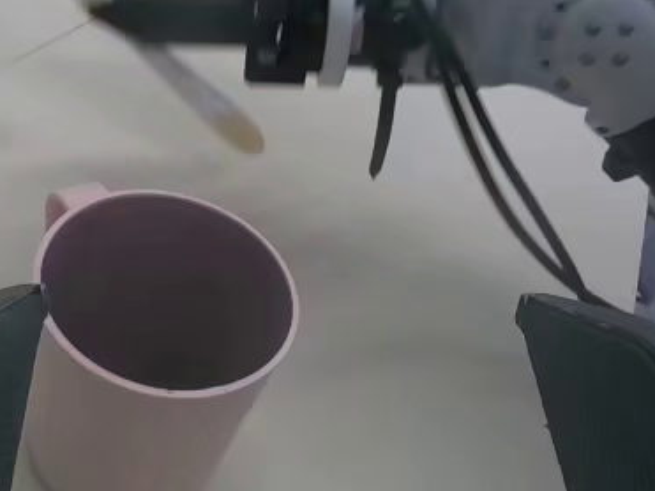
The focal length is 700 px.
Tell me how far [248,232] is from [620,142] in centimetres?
20.8

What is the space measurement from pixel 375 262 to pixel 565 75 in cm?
12.5

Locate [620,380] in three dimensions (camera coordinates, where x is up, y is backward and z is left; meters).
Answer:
(-0.015, -0.080, -0.032)

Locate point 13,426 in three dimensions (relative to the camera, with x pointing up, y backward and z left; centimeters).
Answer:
(-2.2, -8.1, 3.9)

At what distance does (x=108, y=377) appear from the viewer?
17.2cm

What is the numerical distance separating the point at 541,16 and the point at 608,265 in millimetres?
182

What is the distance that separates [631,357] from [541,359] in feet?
0.068

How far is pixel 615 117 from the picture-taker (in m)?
0.335

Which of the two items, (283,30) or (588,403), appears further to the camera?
(283,30)

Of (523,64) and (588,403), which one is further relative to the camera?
(523,64)

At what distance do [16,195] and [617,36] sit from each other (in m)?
0.278

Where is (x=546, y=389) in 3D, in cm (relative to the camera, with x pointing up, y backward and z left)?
(-1.9, -9.7, -2.9)

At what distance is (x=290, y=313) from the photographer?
0.206 metres

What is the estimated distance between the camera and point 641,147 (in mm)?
342

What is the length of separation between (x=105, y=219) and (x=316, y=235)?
16.6 cm

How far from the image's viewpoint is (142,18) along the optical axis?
303mm

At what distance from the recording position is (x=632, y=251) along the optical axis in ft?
1.503

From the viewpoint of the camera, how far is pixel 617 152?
35.5 cm

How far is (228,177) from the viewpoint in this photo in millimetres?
374

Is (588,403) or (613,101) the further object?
(613,101)

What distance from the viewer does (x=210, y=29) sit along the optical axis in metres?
0.301
